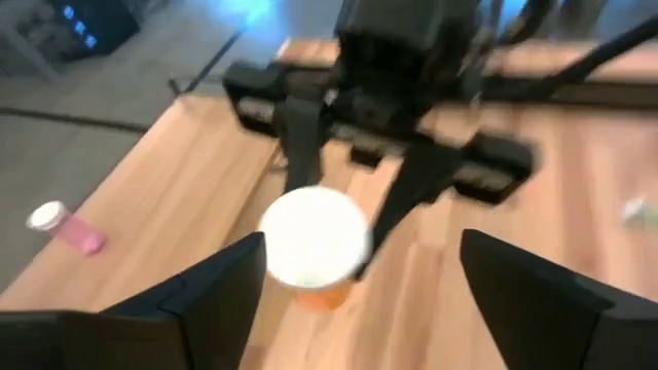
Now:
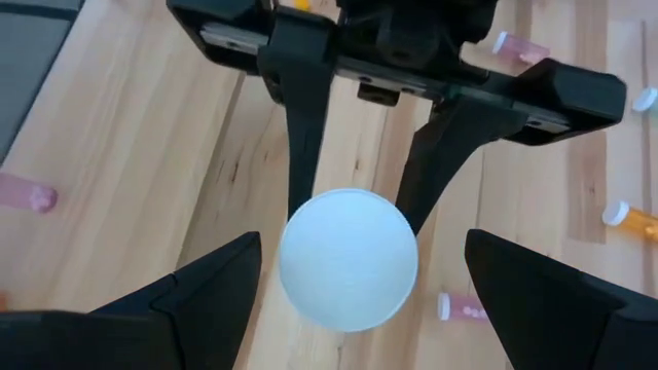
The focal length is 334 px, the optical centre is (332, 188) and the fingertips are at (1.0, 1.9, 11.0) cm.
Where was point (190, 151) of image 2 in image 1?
[220, 213]
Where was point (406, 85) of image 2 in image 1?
[380, 142]
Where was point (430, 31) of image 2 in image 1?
[388, 99]
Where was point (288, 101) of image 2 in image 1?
[291, 146]
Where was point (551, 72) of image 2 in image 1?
[484, 138]
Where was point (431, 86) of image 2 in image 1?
[398, 144]
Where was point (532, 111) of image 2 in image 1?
[466, 163]
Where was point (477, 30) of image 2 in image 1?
[419, 105]
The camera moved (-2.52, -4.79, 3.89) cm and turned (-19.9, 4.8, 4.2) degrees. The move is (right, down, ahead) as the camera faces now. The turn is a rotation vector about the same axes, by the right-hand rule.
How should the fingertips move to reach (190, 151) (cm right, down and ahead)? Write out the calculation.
Match in image 1: (220, 213)
Lens distortion: small
With the camera's turn undone = (220, 213) rotated by (19.9, -4.8, -4.2) degrees = (181, 104)
Disparity in y = 104 - 151 = -47 px
Pixels from centre = 104 - 188 = -84 px
Depth = (focal length * move down - pixels from centre * move ahead) / disparity = (334 * (-4.79) - (-84) * 3.89) / (-47) = (-1599.86 - (-326.76)) / (-47) = -1273.1 / (-47) = 27.1 cm
Right of the camera = (x - centre x) * depth / focal length = (190 - 332) * 27.1 / 334 = -11.5 cm
Down from the camera = (y - centre y) * depth / focal length = (151 - 188) * 27.1 / 334 = -3.0 cm
From the fingertips = (right, down, depth) - fingertips = (-11.5, -3.0, 27.1) - (1.0, 1.9, 11.0) = (-12.5, -4.9, 16.1) cm
Between the fingers? no
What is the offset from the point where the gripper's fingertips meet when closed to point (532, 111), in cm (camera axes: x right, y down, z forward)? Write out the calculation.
Match in image 1: (466, 163)
Lens distortion: small
With the camera's turn undone = (466, 163) rotated by (19.9, -4.8, -4.2) degrees = (439, 31)
Disparity in x = 439 - 532 = -93 px
Pixels from centre = 439 - 332 = 107 px
Depth = (focal length * move right - pixels from centre * move ahead) / disparity = (334 * (-2.52) - 107 * 3.89) / (-93) = (-841.68 - 416.23) / (-93) = -1257.91 / (-93) = 13.5 cm
Right of the camera = (x - centre x) * depth / focal length = (532 - 332) * 13.5 / 334 = 8.1 cm
Down from the camera = (y - centre y) * depth / focal length = (111 - 188) * 13.5 / 334 = -3.1 cm
From the fingertips = (right, down, depth) - fingertips = (8.1, -3.1, 13.5) - (1.0, 1.9, 11.0) = (7.1, -5.0, 2.5) cm
Between the fingers? no
